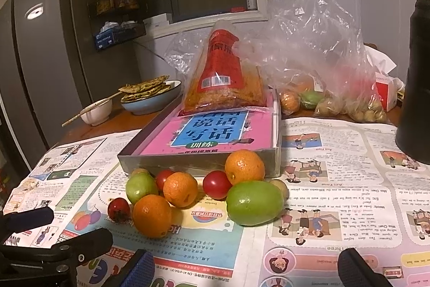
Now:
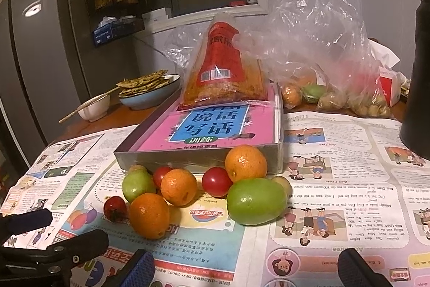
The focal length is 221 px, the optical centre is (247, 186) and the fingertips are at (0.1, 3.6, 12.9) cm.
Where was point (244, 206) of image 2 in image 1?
[243, 207]
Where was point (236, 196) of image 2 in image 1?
[235, 198]
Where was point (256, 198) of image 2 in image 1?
[254, 199]
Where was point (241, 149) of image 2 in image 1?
[240, 154]
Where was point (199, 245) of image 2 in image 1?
[199, 244]
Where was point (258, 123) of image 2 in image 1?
[257, 128]
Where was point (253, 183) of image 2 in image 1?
[251, 185]
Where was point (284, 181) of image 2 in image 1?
[281, 184]
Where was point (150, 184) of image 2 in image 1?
[153, 186]
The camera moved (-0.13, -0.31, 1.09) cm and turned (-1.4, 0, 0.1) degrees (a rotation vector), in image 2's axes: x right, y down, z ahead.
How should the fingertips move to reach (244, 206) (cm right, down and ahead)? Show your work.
Same point in image 1: (243, 207)
Lens distortion: small
With the camera's turn undone = (243, 207) rotated by (1.4, 0, -0.1) degrees = (243, 202)
Parallax in y = 202 - 206 = -4 px, too small to triangulate
Estimated depth ≈ 18.2 cm
Right of the camera = (x - centre x) · depth / focal length = (244 - 247) · 18.2 / 221 = -0.2 cm
Down from the camera = (y - centre y) · depth / focal length = (206 - 186) · 18.2 / 221 = 1.6 cm
From the fingertips = (right, down, depth) - fingertips = (-0.2, 1.6, 18.2) - (0.1, 3.6, 12.9) = (-0.3, -2.0, 5.3) cm
Is that point where the fingertips would close? no
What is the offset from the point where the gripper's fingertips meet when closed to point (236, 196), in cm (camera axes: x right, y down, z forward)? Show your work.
Same point in image 1: (235, 198)
Lens distortion: small
With the camera's turn undone = (235, 198) rotated by (1.4, 0, -0.1) degrees = (235, 193)
Parallax in y = 193 - 196 = -3 px, too small to triangulate
Estimated depth ≈ 18.5 cm
Right of the camera = (x - centre x) · depth / focal length = (236 - 247) · 18.5 / 221 = -0.9 cm
Down from the camera = (y - centre y) · depth / focal length = (196 - 186) · 18.5 / 221 = 0.8 cm
From the fingertips = (right, down, depth) - fingertips = (-0.9, 0.8, 18.5) - (0.1, 3.6, 12.9) = (-1.0, -2.8, 5.6) cm
Is that point where the fingertips would close? no
